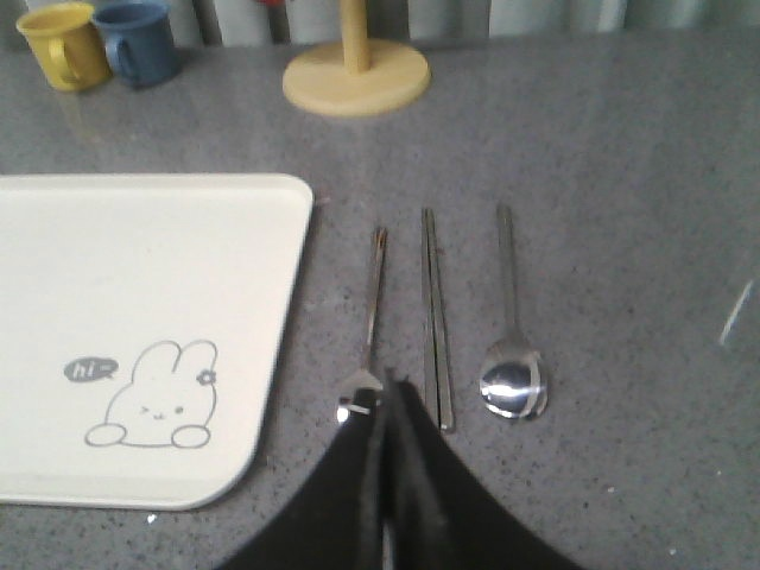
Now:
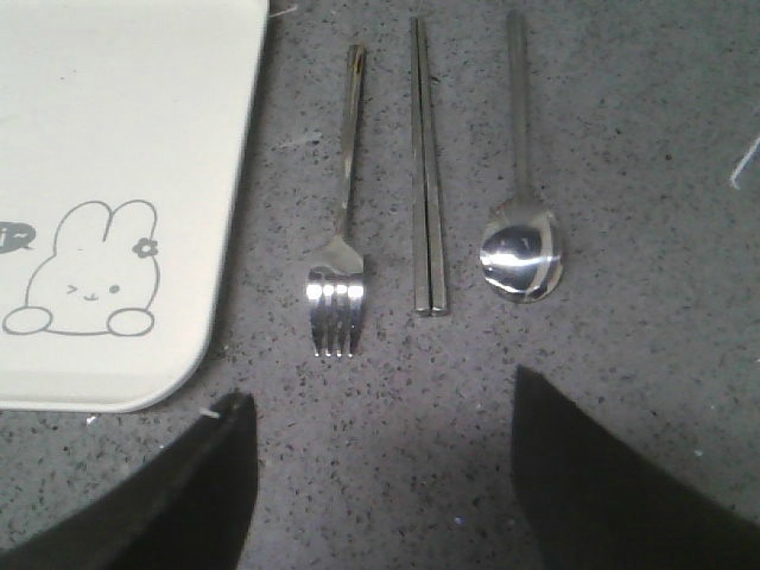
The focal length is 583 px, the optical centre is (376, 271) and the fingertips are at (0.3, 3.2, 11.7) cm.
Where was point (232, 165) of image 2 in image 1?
[280, 313]
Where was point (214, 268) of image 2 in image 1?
[262, 393]
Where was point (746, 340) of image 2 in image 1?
[706, 456]
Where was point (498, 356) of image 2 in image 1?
[497, 467]
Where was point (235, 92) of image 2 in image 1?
[284, 259]
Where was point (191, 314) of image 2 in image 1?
[241, 430]
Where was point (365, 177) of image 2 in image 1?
[385, 323]
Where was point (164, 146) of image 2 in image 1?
[226, 299]
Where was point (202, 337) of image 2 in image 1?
[250, 448]
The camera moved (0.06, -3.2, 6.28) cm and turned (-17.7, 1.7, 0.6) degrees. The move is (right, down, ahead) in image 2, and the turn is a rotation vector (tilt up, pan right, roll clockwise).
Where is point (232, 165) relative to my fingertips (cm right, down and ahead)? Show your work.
In image 1: (280, 313)
Lens distortion: small
Without the rotation = (280, 313) rotated by (17.7, -1.7, -0.6) degrees = (259, 131)
Disparity in y = 131 - 165 = -34 px
Pixels from centre = 131 - 271 = -140 px
Depth = (focal length × move down - pixels from centre × move ahead) / disparity = (583 × (-3.2) - (-140) × 6.28) / (-34) = (-1865.6 - (-879.2)) / (-34) = -986.4 / (-34) = 29.0 cm
Right of the camera = (x - centre x) × depth / focal length = (232 - 376) × 29.0 / 583 = -7.2 cm
Down from the camera = (y - centre y) × depth / focal length = (165 - 271) × 29.0 / 583 = -5.3 cm
From the fingertips = (right, down, depth) - fingertips = (-7.2, -5.3, 29.0) - (0.3, 3.2, 11.7) = (-7.5, -8.5, 17.3) cm
If I closed now, would that point be between the fingertips? no
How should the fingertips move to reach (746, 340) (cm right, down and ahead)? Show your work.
In image 1: (706, 456)
Lens distortion: small
Without the rotation = (706, 456) rotated by (17.7, -1.7, -0.6) degrees = (670, 266)
Disparity in x = 670 - 746 = -76 px
Pixels from centre = 670 - 376 = 294 px
Depth = (focal length × move right - pixels from centre × move ahead) / disparity = (583 × 0.06 - 294 × 6.28) / (-76) = (34.98 - 1846.32) / (-76) = -1811.34 / (-76) = 23.8 cm
Right of the camera ≈ 14.9 cm
Down from the camera ≈ 2.8 cm
From the fingertips = (right, down, depth) - fingertips = (14.9, 2.8, 23.8) - (0.3, 3.2, 11.7) = (14.6, -0.4, 12.1) cm
If I closed now, would that point be between the fingertips? no
